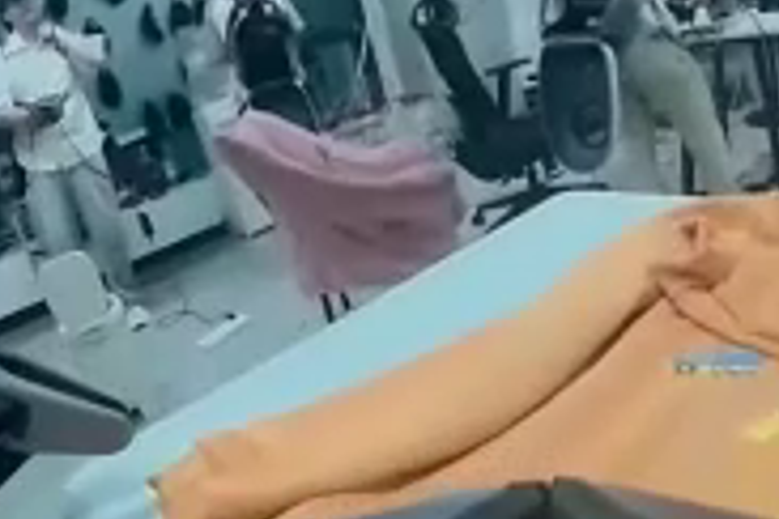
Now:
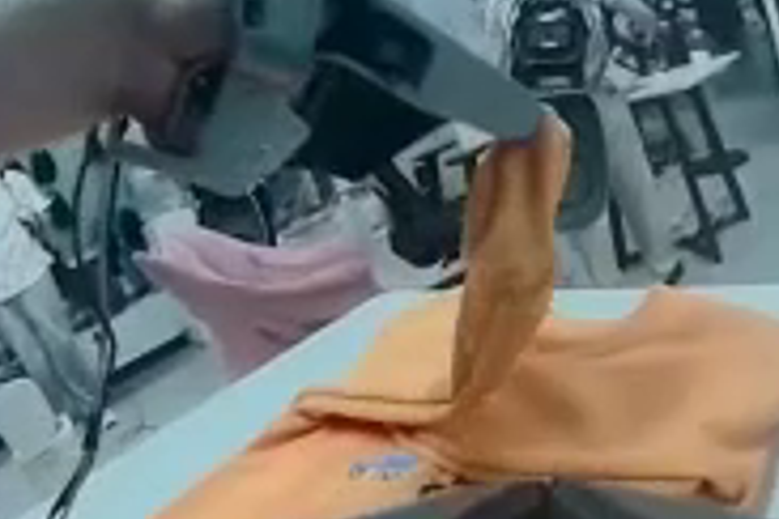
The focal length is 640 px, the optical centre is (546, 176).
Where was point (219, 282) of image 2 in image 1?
[297, 170]
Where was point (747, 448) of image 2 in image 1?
out of view
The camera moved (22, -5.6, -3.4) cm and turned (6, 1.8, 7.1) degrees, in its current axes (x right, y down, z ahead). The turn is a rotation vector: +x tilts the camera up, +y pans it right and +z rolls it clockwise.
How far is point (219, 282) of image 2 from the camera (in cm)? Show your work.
Same point in image 1: (297, 170)
Lens distortion: too large to triangulate
Depth ≈ 178.2 cm
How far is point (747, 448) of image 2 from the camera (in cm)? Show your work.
Same point in image 1: out of view, so can't triangulate
Depth ≈ 28.8 cm
